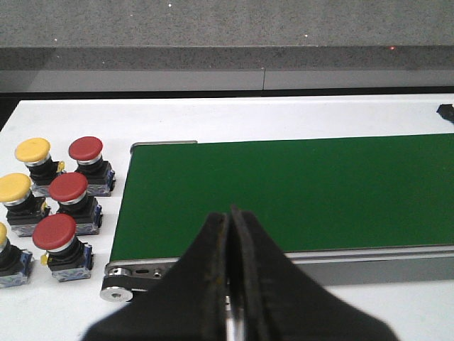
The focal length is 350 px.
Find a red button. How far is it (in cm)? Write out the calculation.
Position in the image: (55, 230)
Edges: (33, 231), (75, 231)
Size in pixels = 75 - 33 = 42 px
Real size ≈ 3.8 cm
Depth = focal length * real size / size in pixels = 350 * 3.8 / 42 = 31.7 cm
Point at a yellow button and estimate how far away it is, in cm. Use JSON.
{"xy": [33, 149], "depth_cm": 40.3}
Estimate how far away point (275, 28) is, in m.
0.575
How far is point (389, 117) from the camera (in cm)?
55.8
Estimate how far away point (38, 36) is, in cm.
55.1
